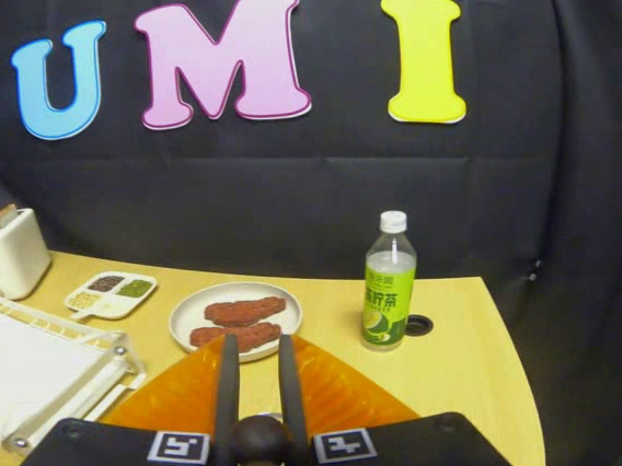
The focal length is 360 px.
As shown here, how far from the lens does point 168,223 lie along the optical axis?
2.452 feet

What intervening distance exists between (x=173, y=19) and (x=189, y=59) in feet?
0.385

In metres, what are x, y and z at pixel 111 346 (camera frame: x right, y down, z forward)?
(-0.227, 0.162, 0.357)

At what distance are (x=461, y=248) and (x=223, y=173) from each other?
1.771 feet

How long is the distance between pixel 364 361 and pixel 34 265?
2.282 feet

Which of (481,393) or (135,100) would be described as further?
(135,100)

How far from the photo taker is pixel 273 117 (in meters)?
0.648

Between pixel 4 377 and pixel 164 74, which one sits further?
pixel 164 74

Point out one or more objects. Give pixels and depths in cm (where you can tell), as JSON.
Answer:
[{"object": "green-labelled bottle", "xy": [390, 282], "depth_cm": 40.8}, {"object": "white wire dish rack", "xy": [7, 370]}, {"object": "orange plate", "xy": [340, 402], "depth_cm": 9.6}, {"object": "spoon", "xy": [261, 439]}, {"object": "small compartment tray", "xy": [111, 294], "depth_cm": 58.8}, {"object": "wooden table", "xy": [461, 354], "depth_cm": 42.7}]

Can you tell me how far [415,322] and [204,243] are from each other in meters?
0.481

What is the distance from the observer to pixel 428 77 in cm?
60.5

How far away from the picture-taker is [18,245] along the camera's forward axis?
0.553 m

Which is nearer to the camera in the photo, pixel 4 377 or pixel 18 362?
pixel 4 377

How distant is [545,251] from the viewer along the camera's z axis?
0.723 m

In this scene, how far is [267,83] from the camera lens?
2.042 feet

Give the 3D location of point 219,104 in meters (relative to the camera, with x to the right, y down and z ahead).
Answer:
(-0.175, -0.287, 0.641)

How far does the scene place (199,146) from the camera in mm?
676

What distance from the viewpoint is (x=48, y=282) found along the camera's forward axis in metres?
0.631
